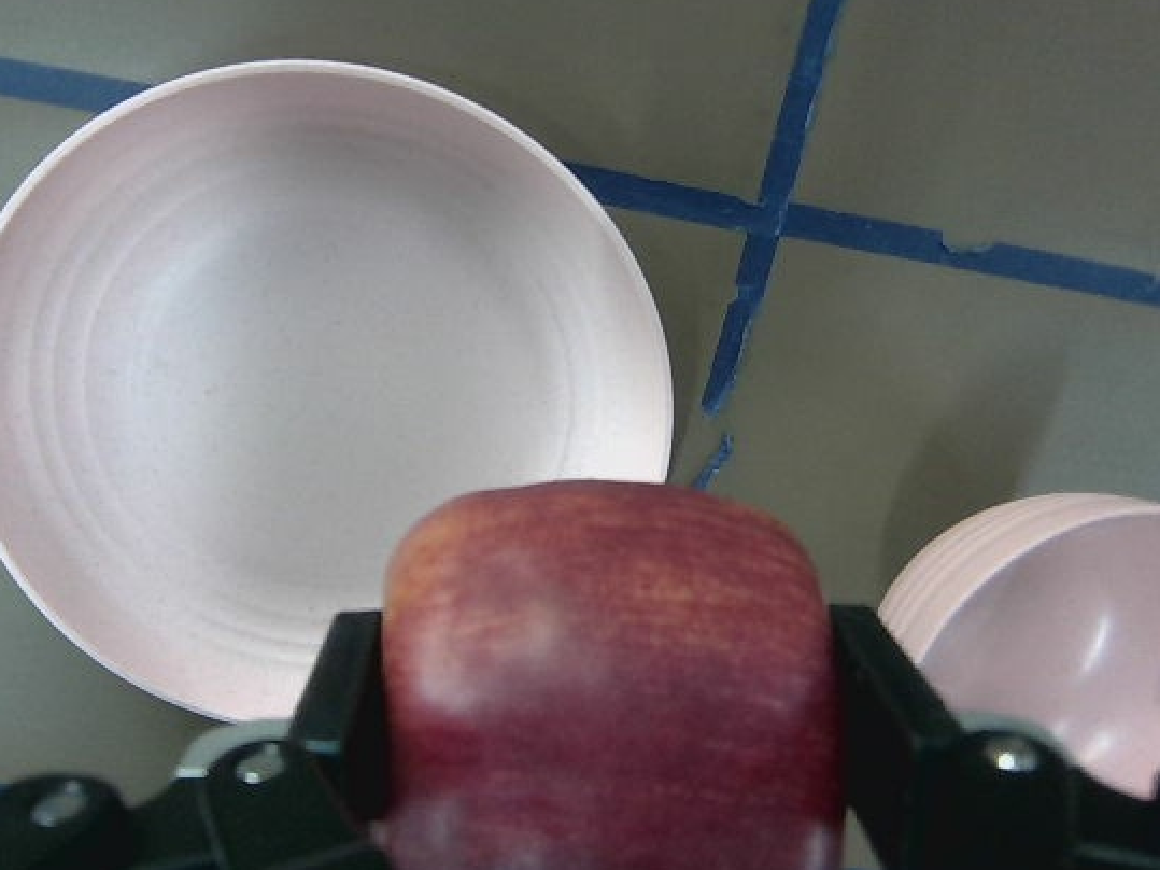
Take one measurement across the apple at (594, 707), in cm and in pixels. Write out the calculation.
True size ≈ 6.0 cm
Endpoints: (388, 707), (836, 707)
Size in pixels = 836 - 388 = 448 px
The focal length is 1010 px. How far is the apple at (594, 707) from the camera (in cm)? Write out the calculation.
Distance from the camera = focal length * true size / size in pixels = 1010 * 6.0 / 448 = 13.5 cm
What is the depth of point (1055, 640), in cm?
32.6
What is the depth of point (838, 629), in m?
0.146
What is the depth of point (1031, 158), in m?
0.293
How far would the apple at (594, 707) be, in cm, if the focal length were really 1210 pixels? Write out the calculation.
Distance from the camera = focal length * true size / size in pixels = 1210 * 6.0 / 448 = 16.2 cm
